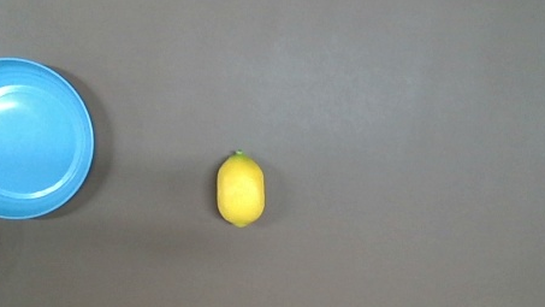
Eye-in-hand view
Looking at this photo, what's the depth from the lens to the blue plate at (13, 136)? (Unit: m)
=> 0.584
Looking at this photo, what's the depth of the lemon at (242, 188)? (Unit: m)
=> 0.544
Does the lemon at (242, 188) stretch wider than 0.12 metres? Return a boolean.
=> False
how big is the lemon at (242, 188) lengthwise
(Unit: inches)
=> 3.6
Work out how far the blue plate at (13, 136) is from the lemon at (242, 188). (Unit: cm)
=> 29.9
